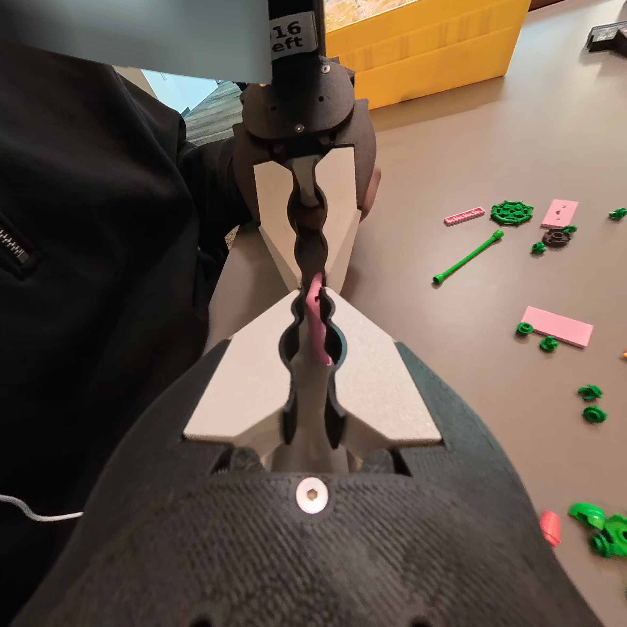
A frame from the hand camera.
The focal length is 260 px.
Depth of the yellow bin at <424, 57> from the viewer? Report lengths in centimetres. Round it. Approximately 35 centimeters
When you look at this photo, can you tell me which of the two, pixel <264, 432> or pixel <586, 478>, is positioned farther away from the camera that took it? Pixel <586, 478>
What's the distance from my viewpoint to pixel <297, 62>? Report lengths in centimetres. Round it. Approximately 17 centimeters
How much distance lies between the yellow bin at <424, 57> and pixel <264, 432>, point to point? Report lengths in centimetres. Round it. Approximately 50 centimeters
